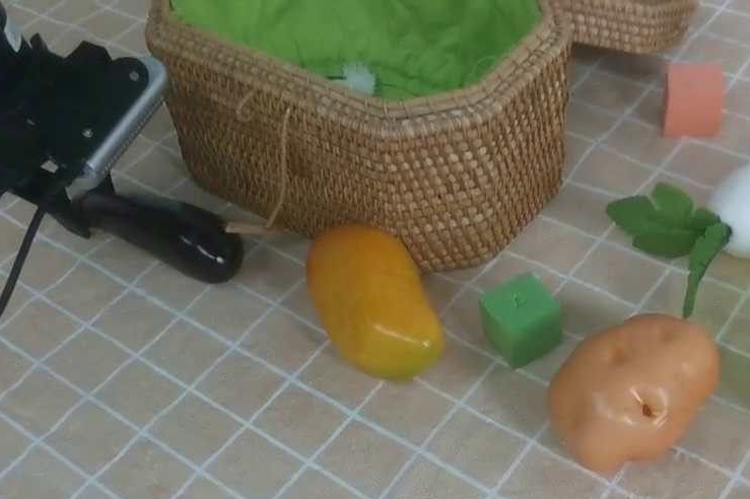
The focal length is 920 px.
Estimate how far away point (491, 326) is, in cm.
53.4
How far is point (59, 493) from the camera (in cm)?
52.5
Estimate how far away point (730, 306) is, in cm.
54.5
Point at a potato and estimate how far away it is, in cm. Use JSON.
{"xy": [632, 390], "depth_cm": 45.2}
